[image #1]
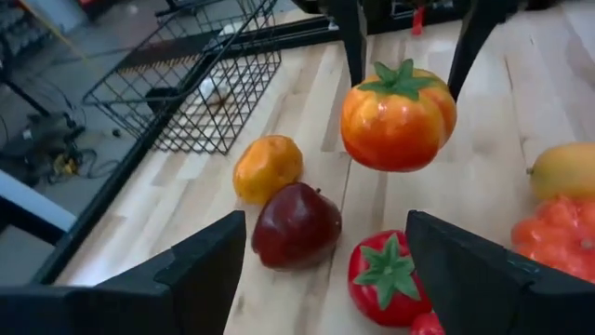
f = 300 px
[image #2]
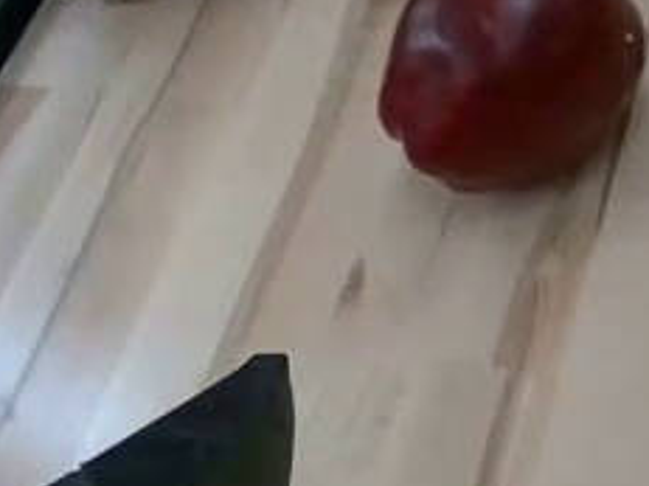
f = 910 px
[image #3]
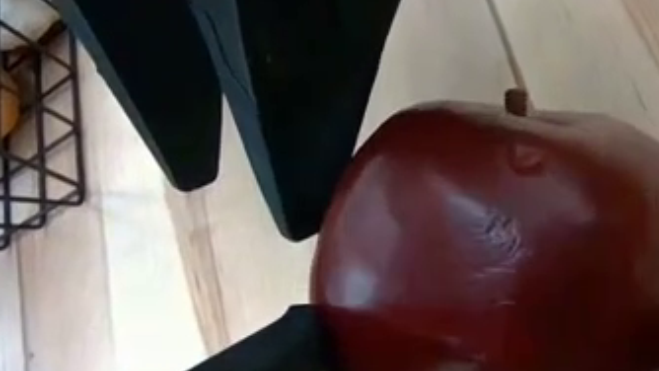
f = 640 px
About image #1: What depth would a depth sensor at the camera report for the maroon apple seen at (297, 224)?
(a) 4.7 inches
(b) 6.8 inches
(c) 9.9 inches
(c) 9.9 inches
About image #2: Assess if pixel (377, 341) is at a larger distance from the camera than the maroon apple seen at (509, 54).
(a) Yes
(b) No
(a) Yes
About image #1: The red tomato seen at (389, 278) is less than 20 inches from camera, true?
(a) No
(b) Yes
(b) Yes
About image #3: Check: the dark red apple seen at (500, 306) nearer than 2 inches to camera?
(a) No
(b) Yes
(a) No
